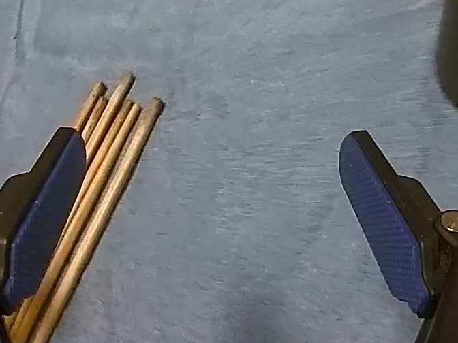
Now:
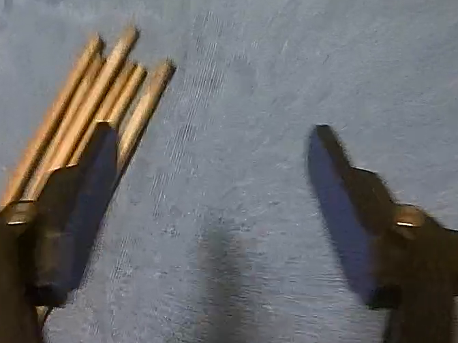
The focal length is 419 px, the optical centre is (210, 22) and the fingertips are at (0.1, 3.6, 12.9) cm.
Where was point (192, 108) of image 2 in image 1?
[178, 135]
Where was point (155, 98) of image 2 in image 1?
[149, 129]
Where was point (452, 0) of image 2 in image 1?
[393, 32]
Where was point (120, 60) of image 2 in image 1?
[120, 101]
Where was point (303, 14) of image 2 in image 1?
[268, 54]
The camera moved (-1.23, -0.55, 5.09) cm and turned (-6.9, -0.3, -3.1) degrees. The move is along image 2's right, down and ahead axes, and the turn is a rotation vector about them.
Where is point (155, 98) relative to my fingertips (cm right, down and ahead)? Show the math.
In image 1: (149, 129)
Lens distortion: too large to triangulate
Depth ~ 21.5 cm
Right of the camera = (x - centre x) * depth / focal length = (155 - 210) * 21.5 / 419 = -2.8 cm
Down from the camera = (y - centre y) * depth / focal length = (98 - 22) * 21.5 / 419 = 3.9 cm
Offset = (right, down, depth) - fingertips = (-2.8, 3.9, 21.5) - (0.1, 3.6, 12.9) = (-2.9, 0.3, 8.6) cm
Would closing now pinch that exact spot? no
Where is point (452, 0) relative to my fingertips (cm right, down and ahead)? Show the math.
In image 1: (393, 32)
Lens distortion: too large to triangulate
Depth ~ 20.0 cm
Right of the camera ~ 13.1 cm
Down from the camera ~ -1.2 cm
Offset = (right, down, depth) - fingertips = (13.1, -1.2, 20.0) - (0.1, 3.6, 12.9) = (13.0, -4.8, 7.1) cm
Would closing now pinch that exact spot? no
